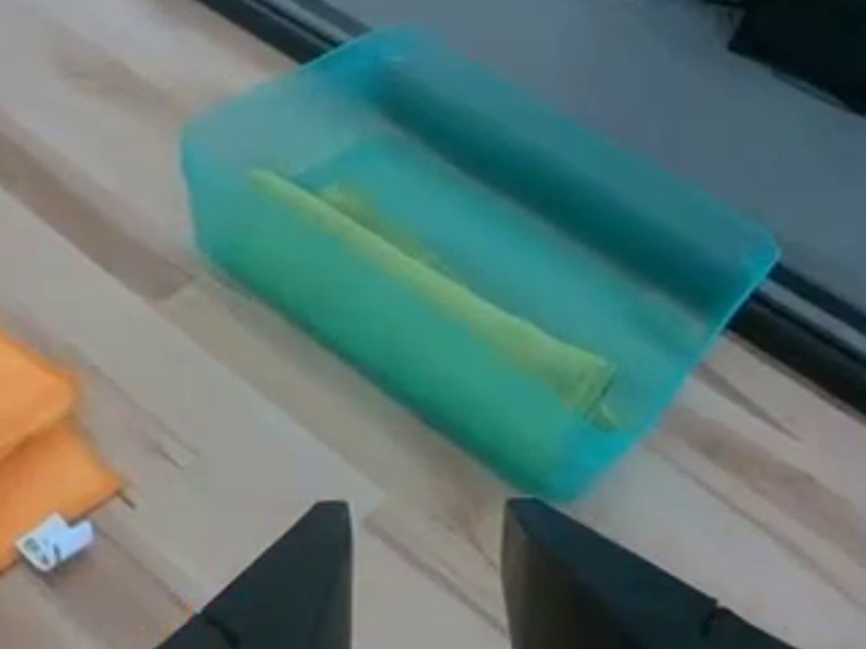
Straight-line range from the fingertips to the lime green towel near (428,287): 29 cm.
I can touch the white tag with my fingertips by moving 13 cm left, 12 cm down and 20 cm forward.
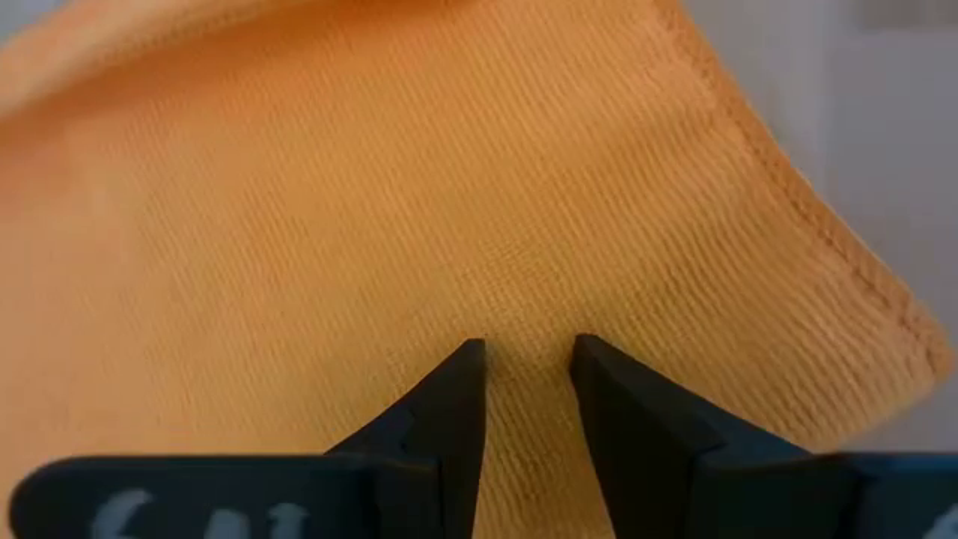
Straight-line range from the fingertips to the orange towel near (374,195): 6 cm.
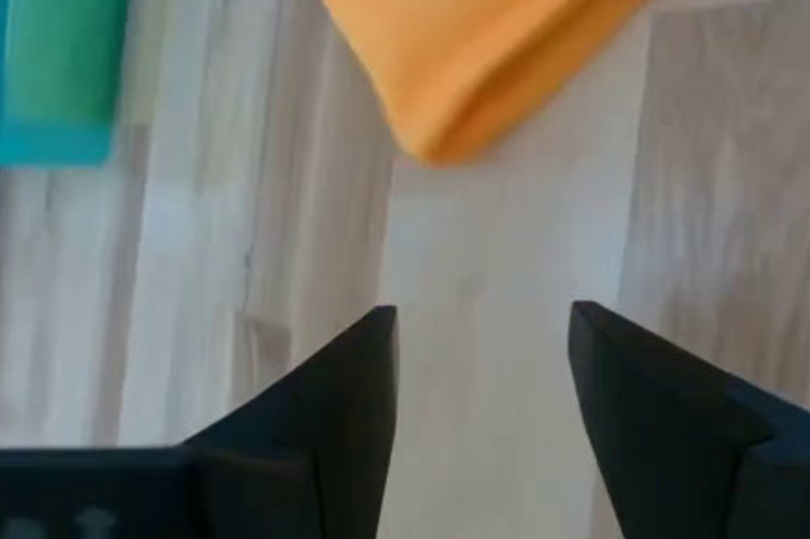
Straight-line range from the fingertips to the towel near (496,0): 11 cm.
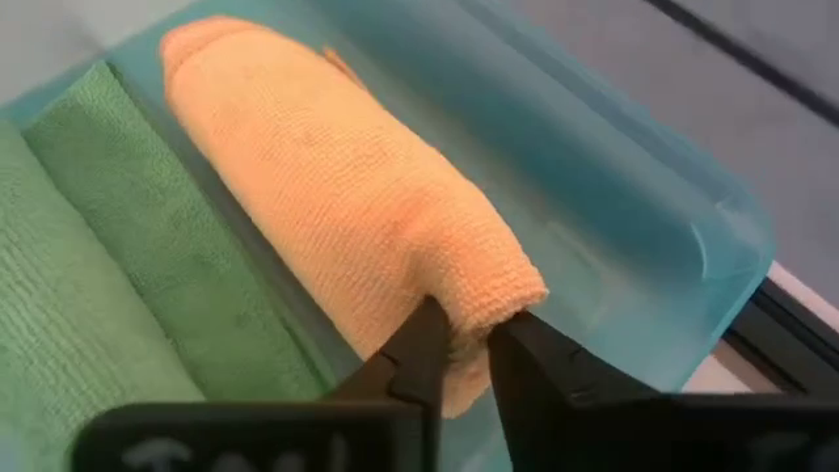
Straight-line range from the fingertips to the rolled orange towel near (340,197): 5 cm.
